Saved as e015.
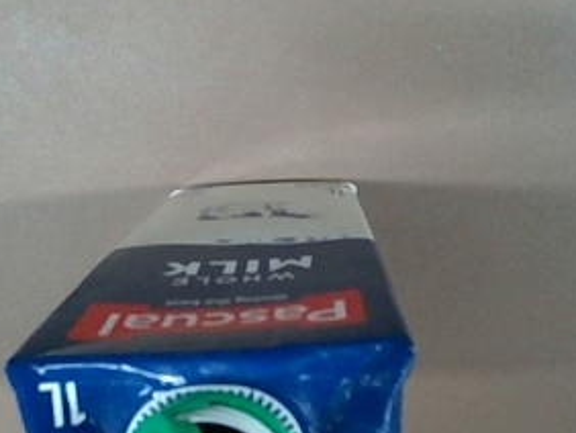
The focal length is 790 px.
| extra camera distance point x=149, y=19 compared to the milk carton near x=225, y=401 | 173 millimeters |
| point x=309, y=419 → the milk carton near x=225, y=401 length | 15 millimeters |
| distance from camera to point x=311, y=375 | 134 millimeters |
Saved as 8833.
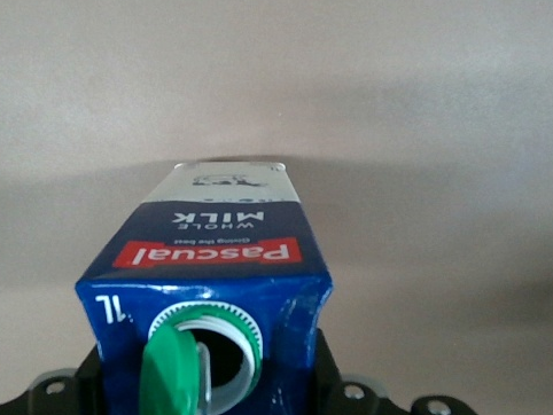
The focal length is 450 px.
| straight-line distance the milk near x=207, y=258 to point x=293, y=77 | 228 millimeters |
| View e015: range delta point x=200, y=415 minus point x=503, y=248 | -196 millimeters |
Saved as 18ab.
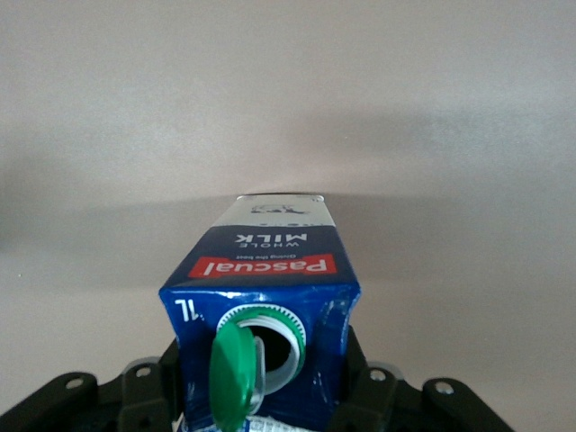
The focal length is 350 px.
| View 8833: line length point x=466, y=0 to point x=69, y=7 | 289 millimeters |
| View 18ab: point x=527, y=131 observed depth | 297 millimeters |
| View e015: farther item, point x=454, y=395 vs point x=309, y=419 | point x=454, y=395 |
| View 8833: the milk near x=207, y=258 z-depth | 135 millimeters |
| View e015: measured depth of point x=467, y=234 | 322 millimeters |
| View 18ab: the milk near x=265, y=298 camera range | 120 millimeters |
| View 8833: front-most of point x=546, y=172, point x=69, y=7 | point x=69, y=7 |
